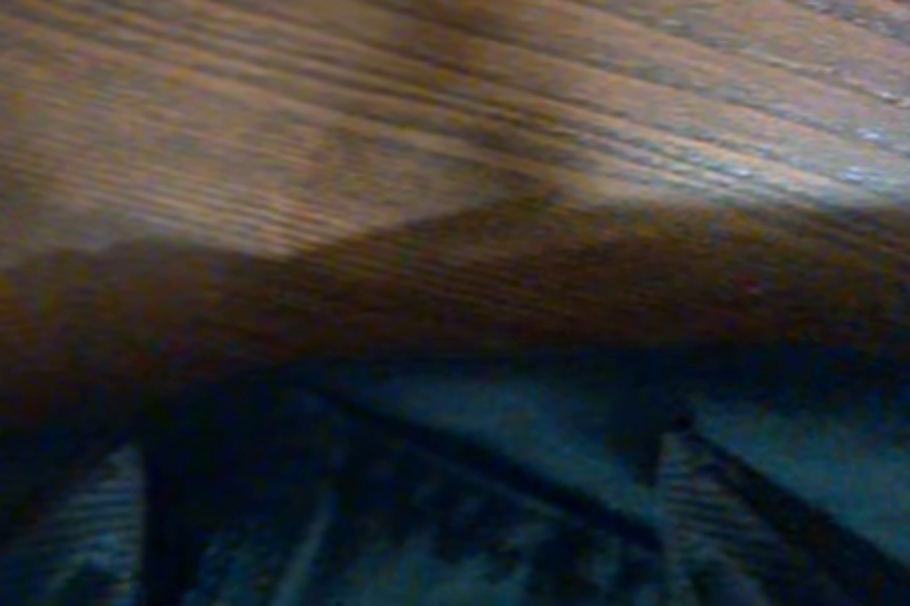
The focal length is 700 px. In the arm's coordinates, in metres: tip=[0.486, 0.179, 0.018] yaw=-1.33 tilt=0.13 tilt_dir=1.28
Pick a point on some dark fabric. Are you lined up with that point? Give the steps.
Dark fabric: pixel (427, 500)
Where the gripper would land: (400, 455)
Error right in the picture ~ 0.004 m
Error up in the picture ~ -0.005 m
Picture right, in the arm's axes = (cos(yaw), sin(yaw)) = (cos(-1.33), sin(-1.33)) = (0.238, -0.971)
Picture up, in the arm's axes = (-sin(yaw), cos(yaw)) = (0.971, 0.238)
Move = error right * picture right + error up * picture up = 0.004 * (0.238, -0.971) + (-0.005) * (0.971, 0.238) = (-0.004, -0.005) m
Goal = tip + move = (0.486, 0.179) + (-0.004, -0.005) = (0.482, 0.174) m
Distance to move = sqrt((-0.004)**2 + (-0.005)**2) = 0.006 m
Lined up (within 0.02 m)? 0.006 < 0.02, so yes
